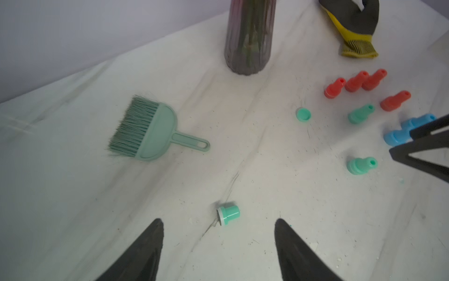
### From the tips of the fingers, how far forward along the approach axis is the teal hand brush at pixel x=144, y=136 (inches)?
8.8 in

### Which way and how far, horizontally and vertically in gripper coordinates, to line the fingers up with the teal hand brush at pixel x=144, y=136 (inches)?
6.1 in left and 2.0 in down

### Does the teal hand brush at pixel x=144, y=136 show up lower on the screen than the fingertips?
no

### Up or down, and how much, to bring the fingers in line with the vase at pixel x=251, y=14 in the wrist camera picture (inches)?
5.6 in up

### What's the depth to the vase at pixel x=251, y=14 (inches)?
10.3 in

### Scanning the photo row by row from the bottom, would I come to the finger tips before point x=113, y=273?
no

